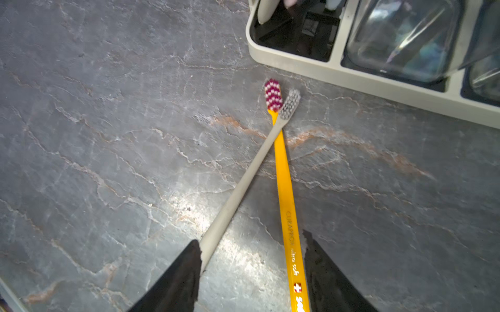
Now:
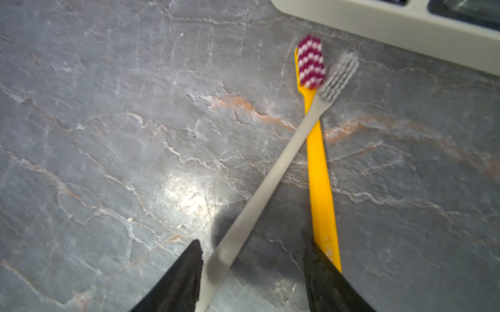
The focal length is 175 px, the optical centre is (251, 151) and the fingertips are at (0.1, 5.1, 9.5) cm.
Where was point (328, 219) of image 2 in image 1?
[289, 202]
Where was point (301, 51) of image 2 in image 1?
[266, 88]
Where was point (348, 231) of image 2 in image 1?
[305, 209]
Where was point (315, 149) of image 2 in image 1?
[279, 152]
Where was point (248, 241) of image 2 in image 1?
[233, 219]
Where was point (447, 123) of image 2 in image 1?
[367, 133]
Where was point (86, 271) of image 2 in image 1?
[115, 246]
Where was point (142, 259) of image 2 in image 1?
[157, 234]
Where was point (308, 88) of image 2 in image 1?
[273, 111]
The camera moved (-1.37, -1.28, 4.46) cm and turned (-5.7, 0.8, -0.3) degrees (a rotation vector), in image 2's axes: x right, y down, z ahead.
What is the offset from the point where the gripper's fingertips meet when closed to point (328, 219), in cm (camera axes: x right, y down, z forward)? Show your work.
Same point in image 1: (289, 202)
Lens distortion: small
Without the rotation = (289, 202) rotated by (5.7, -0.8, 0.3) degrees = (285, 184)
Shift in x = 285 - 328 = -43 px
Pixels from centre = 285 - 251 = 34 px
Depth = (focal length * move right - pixels from centre * move ahead) / shift = (175 * (-1.37) - 34 * 4.46) / (-43) = (-239.75 - 151.64) / (-43) = -391.39 / (-43) = 9.1 cm
Right of the camera ≈ 4.0 cm
Down from the camera ≈ 3.3 cm
Offset = (right, down, depth) - fingertips = (4.0, 3.3, 9.1) - (0.1, 5.1, 9.5) = (3.9, -1.8, -0.4) cm
Would closing now pinch that exact spot? maybe
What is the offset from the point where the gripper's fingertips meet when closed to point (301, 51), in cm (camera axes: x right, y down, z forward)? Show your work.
Same point in image 1: (266, 88)
Lens distortion: small
Without the rotation = (266, 88) rotated by (5.7, -0.8, 0.3) degrees = (265, 68)
Shift in x = 265 - 301 = -36 px
Pixels from centre = 265 - 251 = 14 px
Depth = (focal length * move right - pixels from centre * move ahead) / shift = (175 * (-1.37) - 14 * 4.46) / (-36) = (-239.75 - 62.44) / (-36) = -302.19 / (-36) = 8.4 cm
Right of the camera ≈ 2.4 cm
Down from the camera ≈ -4.5 cm
Offset = (right, down, depth) - fingertips = (2.4, -4.5, 8.4) - (0.1, 5.1, 9.5) = (2.3, -9.6, -1.1) cm
Would closing now pinch that exact spot? no
